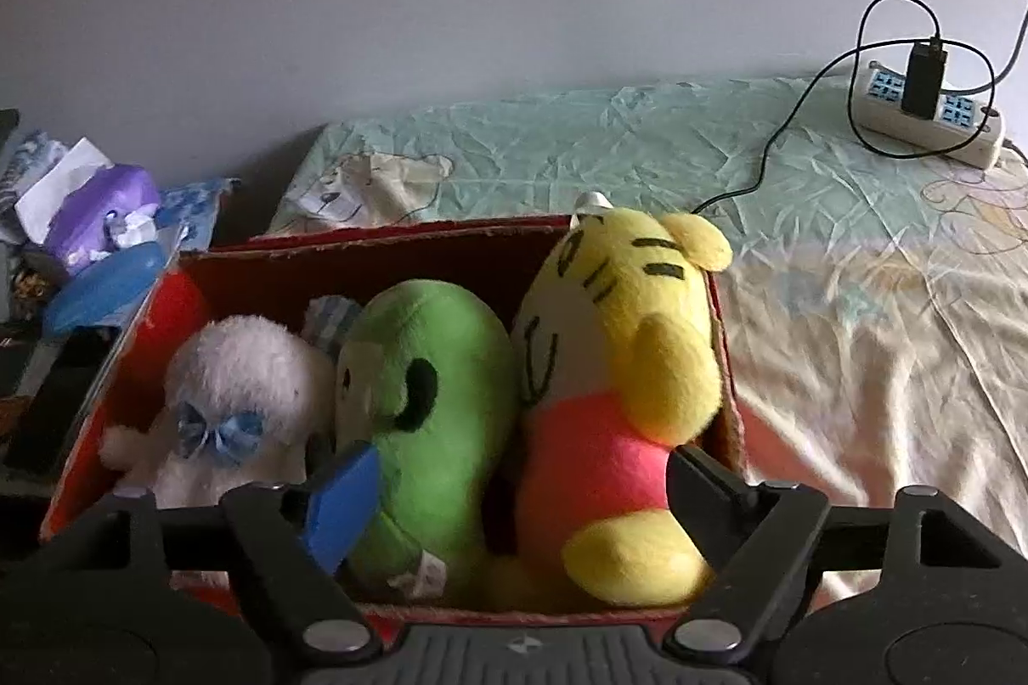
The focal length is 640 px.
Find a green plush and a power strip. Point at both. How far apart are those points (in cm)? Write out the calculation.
Green plush: at (425, 361), depth ≈ 21.5 cm
Power strip: at (878, 92), depth ≈ 53.8 cm
Gap in the image plane ≈ 44.4 cm
Depth gap = 53.8 - 21.5 = 32.3 cm
Total distance = sqrt(gap in the image plane^2 + depth gap^2) = sqrt(44.4^2 + 32.3^2) = 54.9 cm
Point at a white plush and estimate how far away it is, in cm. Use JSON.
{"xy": [240, 364], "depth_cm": 22.7}
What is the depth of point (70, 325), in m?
0.491
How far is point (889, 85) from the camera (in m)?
0.550
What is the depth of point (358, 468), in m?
0.116
